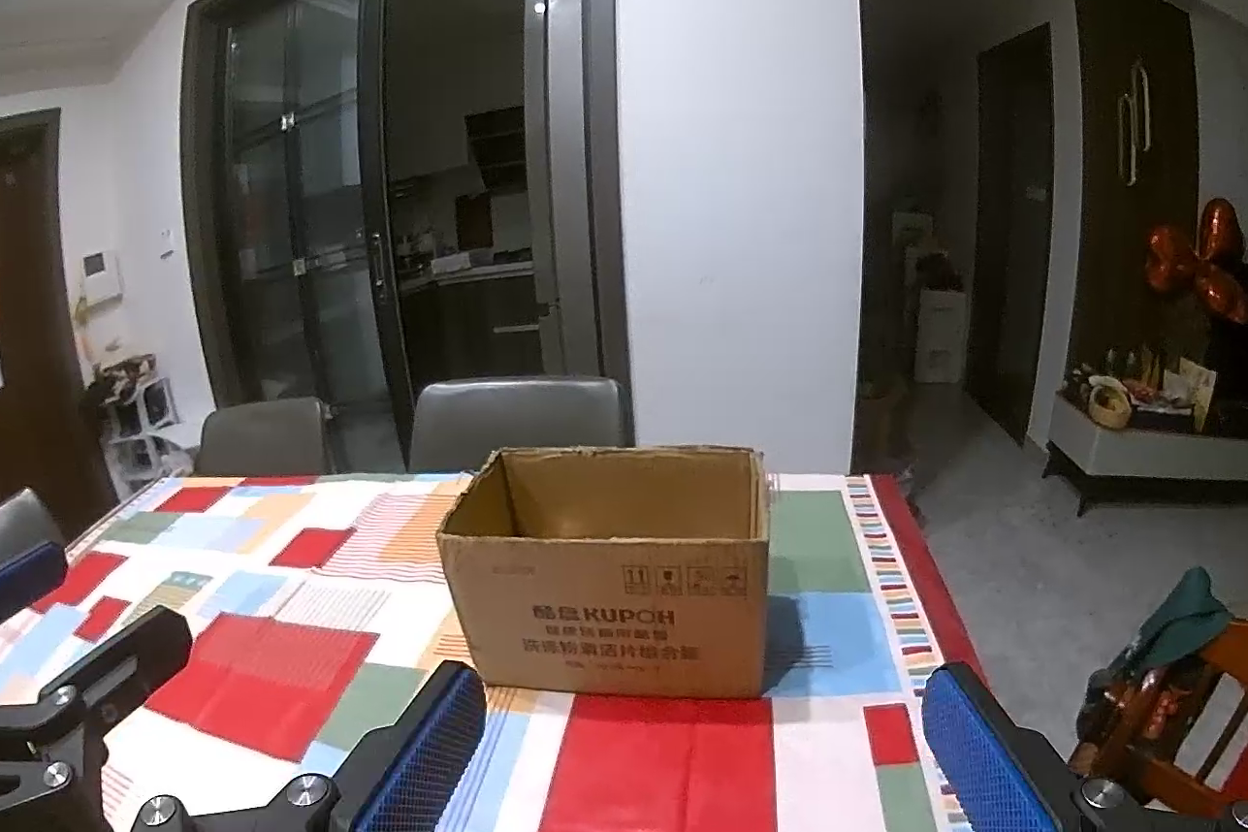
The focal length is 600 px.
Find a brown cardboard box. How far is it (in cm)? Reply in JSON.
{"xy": [595, 568], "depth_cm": 39.1}
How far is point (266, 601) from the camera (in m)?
0.552
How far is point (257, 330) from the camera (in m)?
1.610
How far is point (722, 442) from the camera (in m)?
1.628
